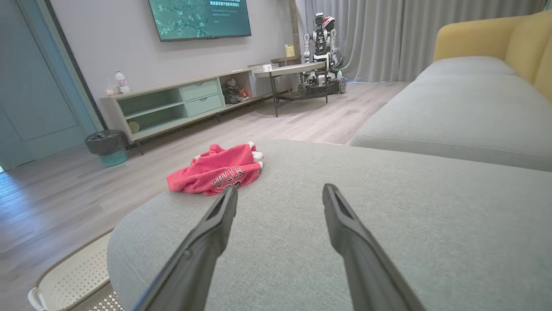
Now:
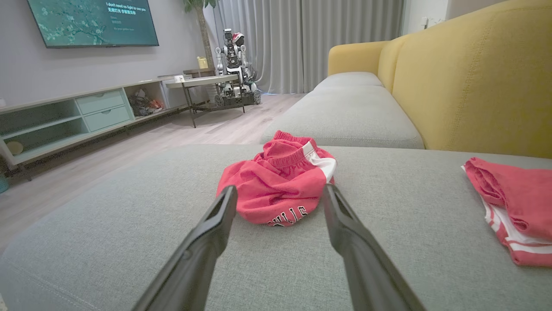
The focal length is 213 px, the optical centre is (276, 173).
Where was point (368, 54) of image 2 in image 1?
[494, 34]
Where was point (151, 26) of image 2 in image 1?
[246, 17]
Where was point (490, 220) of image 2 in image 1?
out of view
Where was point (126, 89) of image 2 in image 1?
[220, 78]
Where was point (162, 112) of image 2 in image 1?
[249, 100]
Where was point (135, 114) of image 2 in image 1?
[226, 102]
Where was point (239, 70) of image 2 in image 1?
[326, 57]
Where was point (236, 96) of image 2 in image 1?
[320, 84]
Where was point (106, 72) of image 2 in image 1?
[205, 63]
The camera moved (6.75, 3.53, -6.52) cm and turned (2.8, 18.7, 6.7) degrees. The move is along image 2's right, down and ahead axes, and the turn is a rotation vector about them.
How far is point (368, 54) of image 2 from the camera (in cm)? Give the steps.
In image 1: (494, 34)
Lens distortion: too large to triangulate
Estimated depth ≈ 250.7 cm
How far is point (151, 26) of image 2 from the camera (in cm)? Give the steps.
In image 1: (246, 17)
Lens distortion: small
With the camera's turn undone = (246, 17) rotated by (-2.8, -18.7, -6.7) degrees = (151, 24)
Shift in y = 24 - 26 = -2 px, too small to triangulate
Estimated depth ≈ 254.1 cm
